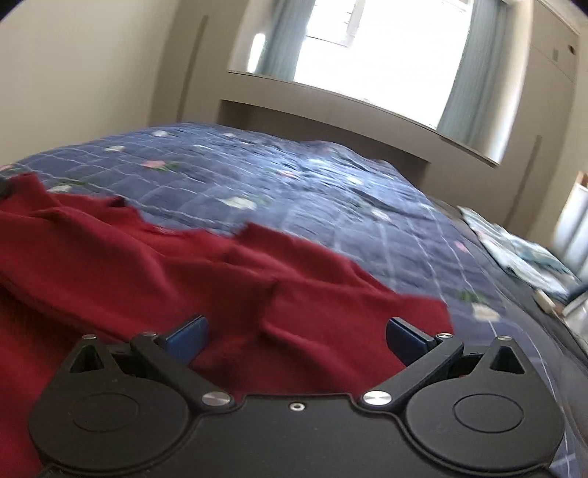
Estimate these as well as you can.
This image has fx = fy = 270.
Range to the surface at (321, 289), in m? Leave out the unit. 0.207
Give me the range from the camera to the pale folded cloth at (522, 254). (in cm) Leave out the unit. 72.3
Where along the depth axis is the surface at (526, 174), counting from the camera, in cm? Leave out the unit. 135.1
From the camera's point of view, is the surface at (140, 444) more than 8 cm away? No
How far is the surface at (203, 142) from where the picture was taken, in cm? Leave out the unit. 71.3
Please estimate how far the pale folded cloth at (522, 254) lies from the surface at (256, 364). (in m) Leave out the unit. 0.997
